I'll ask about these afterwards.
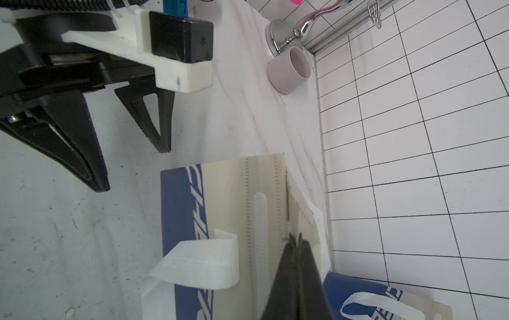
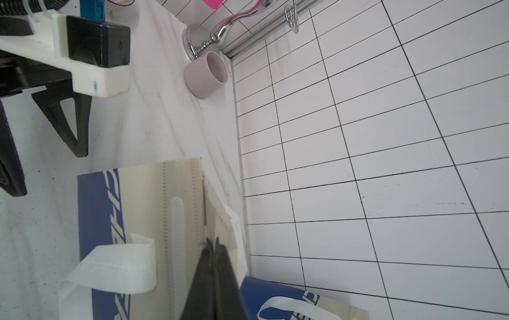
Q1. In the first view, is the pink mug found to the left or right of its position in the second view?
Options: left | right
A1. right

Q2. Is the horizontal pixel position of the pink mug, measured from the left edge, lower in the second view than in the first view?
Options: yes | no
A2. yes

